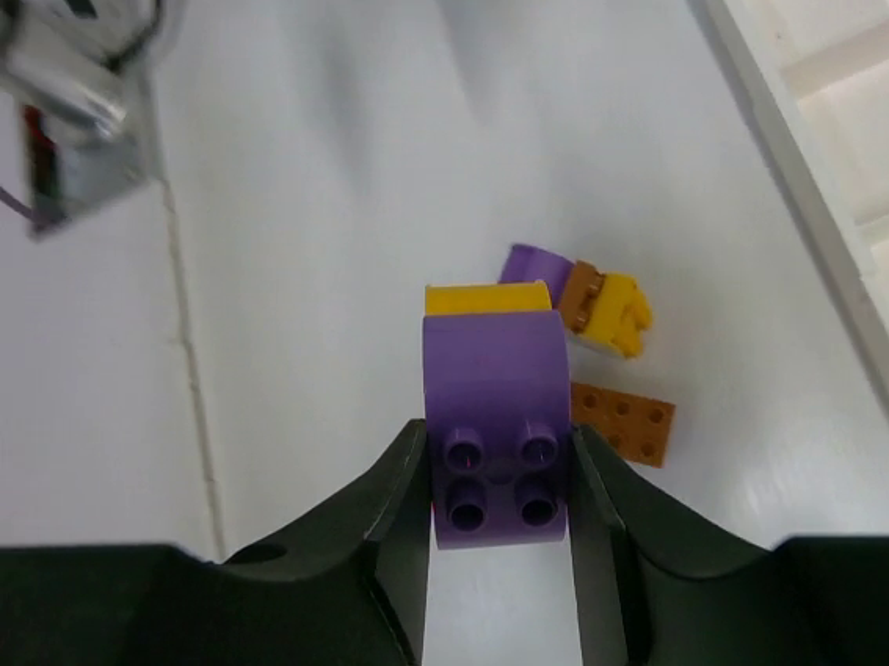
Which wording, farther from or closer to, turns 'the orange studded plastic brick at pixel (635, 422) is ___ the lens than the purple lego at pixel (496, 367)' into an incorrect statement?
Answer:
Closer to.
Suppose the picture is mirrored left-to-right. Is the orange studded plastic brick at pixel (635, 422) then to the right or left of the purple lego at pixel (496, 367)?
Answer:
Left.
If the orange studded plastic brick at pixel (635, 422) gets picked up only if it is not closer to the camera than the purple lego at pixel (496, 367), does the orange studded plastic brick at pixel (635, 422) get picked up?
Answer:
Yes.
With x increasing rightward in the image, would sorting the list [the orange studded plastic brick at pixel (635, 422), the purple lego at pixel (496, 367)] by descending x leave it unchanged?
Answer:
Yes.
